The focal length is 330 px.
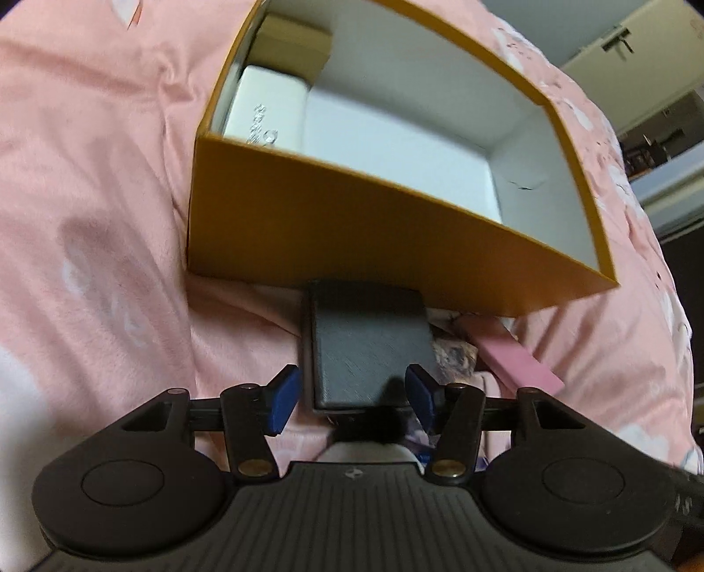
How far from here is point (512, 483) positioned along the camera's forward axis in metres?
0.052

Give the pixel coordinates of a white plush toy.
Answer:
(365,450)

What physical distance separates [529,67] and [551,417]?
29.08 inches

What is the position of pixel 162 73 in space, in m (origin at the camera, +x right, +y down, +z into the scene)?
(-0.137, -0.159, 0.163)

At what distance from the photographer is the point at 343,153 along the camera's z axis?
24.5 cm

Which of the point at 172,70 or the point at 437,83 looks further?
the point at 437,83

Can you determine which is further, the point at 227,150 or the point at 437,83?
the point at 437,83

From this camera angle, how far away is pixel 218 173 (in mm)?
91

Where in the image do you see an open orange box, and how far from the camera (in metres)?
(352, 224), 0.126 metres

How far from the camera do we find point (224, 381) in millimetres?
154

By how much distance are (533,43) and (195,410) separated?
2.234 metres

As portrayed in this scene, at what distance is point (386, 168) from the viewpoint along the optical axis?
26.3 cm

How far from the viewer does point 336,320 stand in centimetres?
17.1

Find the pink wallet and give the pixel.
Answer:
[519,361]

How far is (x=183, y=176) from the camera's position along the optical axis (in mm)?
169

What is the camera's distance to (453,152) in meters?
0.316

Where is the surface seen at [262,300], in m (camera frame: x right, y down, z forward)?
(-0.053, 0.002, 0.185)

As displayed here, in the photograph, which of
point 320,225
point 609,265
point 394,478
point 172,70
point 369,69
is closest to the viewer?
point 394,478

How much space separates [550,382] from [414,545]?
0.266 meters

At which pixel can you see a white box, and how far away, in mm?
(268, 109), 188 mm

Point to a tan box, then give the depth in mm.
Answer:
(295, 40), 178 mm

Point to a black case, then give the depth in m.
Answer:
(365, 347), 0.171 m

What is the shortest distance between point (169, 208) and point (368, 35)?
0.691ft
